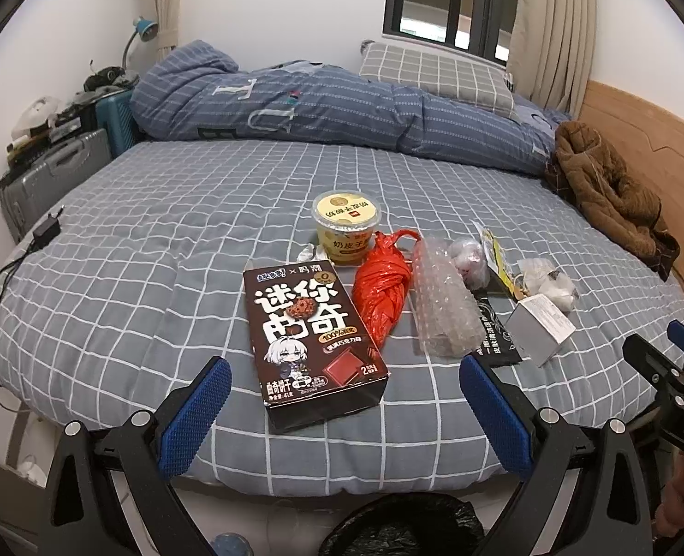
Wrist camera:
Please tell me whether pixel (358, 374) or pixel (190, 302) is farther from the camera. The farther one is pixel (190, 302).
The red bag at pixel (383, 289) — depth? Approximately 27.4cm.
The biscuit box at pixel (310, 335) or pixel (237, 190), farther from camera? I think pixel (237, 190).
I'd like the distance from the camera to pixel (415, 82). 82.2cm, roughly.
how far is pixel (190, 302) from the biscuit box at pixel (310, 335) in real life They're about 16.0cm apart.
